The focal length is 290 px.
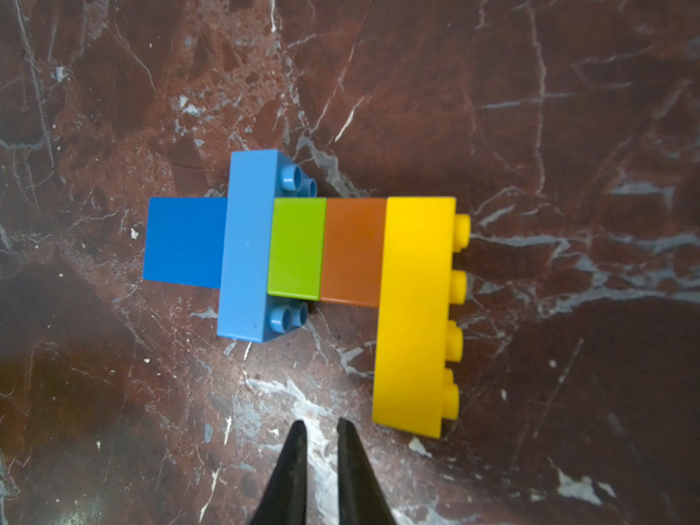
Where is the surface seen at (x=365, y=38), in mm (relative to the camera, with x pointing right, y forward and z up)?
(6, 128, 89)

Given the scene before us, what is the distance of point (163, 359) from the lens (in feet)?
0.476

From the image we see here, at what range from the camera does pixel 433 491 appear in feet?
0.374

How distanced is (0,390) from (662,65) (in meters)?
0.370

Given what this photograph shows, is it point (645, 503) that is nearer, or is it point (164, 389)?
point (645, 503)

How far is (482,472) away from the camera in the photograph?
0.363 feet

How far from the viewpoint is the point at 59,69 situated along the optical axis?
175 millimetres

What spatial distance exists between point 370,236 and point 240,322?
0.053m

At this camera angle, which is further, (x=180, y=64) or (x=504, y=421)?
(x=180, y=64)

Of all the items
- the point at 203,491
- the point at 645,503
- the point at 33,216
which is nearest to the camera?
the point at 645,503

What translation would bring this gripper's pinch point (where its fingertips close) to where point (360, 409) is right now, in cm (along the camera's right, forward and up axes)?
(1.3, 2.7, -0.5)

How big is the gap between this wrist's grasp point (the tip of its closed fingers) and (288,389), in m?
0.039

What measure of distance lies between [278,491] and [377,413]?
35 millimetres

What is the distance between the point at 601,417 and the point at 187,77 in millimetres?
223

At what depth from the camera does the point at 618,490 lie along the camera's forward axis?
0.102 m

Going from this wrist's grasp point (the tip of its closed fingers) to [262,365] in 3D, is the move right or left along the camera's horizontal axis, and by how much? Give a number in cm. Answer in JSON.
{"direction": "left", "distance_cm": 3.2}

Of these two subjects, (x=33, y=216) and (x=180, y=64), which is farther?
(x=33, y=216)

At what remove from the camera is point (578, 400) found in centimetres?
10.6

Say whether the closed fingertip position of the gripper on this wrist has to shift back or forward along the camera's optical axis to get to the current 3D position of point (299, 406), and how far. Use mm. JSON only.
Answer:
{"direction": "forward", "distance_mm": 33}

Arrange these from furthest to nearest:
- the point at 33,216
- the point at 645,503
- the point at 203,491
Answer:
the point at 33,216
the point at 203,491
the point at 645,503

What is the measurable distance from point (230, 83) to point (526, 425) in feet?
0.609

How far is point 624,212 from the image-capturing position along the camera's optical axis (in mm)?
106

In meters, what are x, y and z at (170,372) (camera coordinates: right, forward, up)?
(-0.094, 0.144, -0.053)

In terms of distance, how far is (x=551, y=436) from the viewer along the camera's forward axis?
0.107 m

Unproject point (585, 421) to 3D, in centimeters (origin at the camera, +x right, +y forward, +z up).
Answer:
(7.6, 10.5, -4.9)

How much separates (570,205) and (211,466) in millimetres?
181

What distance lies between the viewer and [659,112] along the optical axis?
105mm
